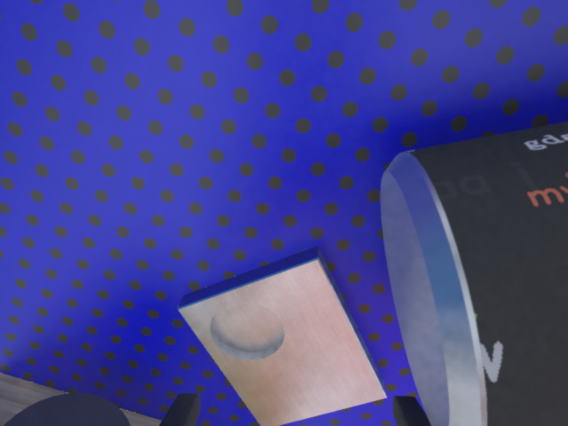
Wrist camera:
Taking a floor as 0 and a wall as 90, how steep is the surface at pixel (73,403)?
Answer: ~90°
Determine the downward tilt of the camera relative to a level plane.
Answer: ~65°
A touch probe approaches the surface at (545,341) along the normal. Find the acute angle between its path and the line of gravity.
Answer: ~24°
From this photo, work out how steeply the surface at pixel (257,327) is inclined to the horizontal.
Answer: ~0°
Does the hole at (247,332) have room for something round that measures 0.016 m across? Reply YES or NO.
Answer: YES
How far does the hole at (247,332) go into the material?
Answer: ~0.004 m
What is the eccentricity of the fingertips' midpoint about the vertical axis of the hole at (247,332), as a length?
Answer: ~0.020 m
